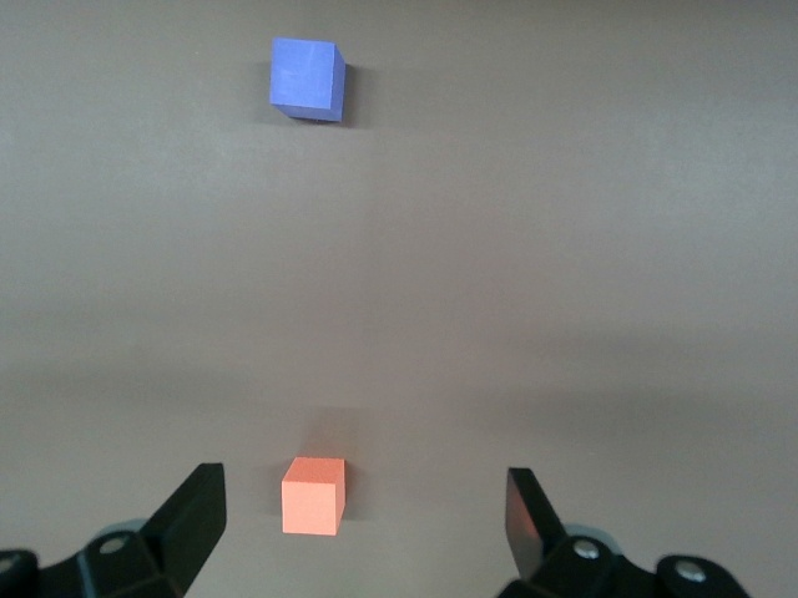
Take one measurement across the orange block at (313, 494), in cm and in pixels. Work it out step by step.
Physical size ~ 8.3 cm
Edges: (313, 457), (313, 533)
Size in the image = 533 - 457 = 76 px
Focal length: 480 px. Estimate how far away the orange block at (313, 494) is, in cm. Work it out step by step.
Depth = focal length * physical size / size in the image = 480 * 8.3 / 76 = 52.4 cm
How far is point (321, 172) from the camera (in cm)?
52.8
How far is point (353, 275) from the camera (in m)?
0.545
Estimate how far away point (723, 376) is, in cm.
54.6
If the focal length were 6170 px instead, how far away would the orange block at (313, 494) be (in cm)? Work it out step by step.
Depth = focal length * physical size / size in the image = 6170 * 8.3 / 76 = 673.8 cm
